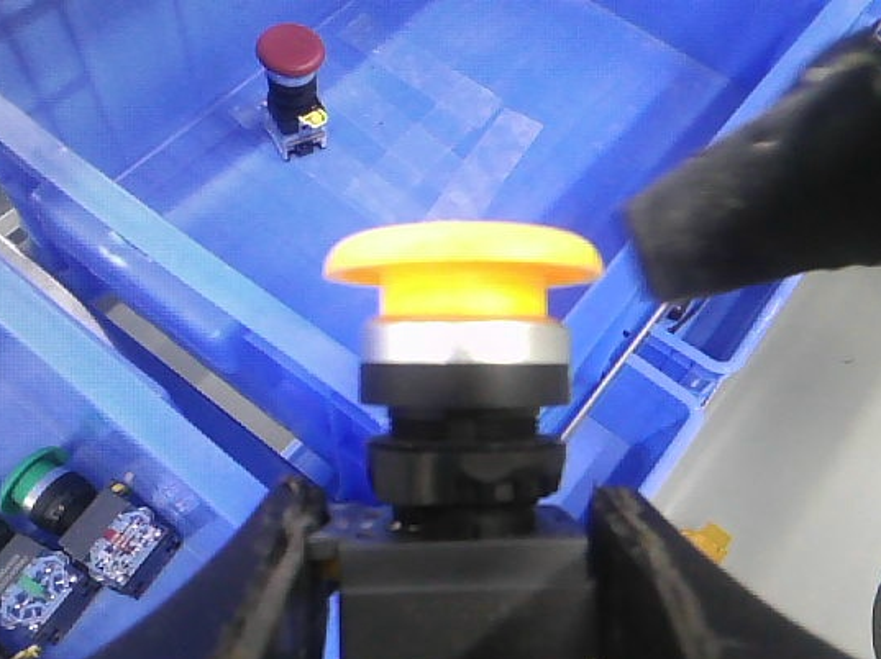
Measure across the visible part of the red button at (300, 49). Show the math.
Real span ≈ 3.9 cm
Opposite edges: (256, 49), (324, 49)
Span in the image = 324 - 256 = 68 px
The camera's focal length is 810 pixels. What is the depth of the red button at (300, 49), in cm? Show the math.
Distance from the camera = focal length · real span / span in the image = 810 · 3.9 / 68 = 46.5 cm
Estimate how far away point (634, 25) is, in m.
0.614
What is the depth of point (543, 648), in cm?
9.9
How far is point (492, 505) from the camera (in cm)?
10.5
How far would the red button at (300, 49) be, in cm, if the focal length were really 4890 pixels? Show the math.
Distance from the camera = focal length · real span / span in the image = 4890 · 3.9 / 68 = 280.5 cm
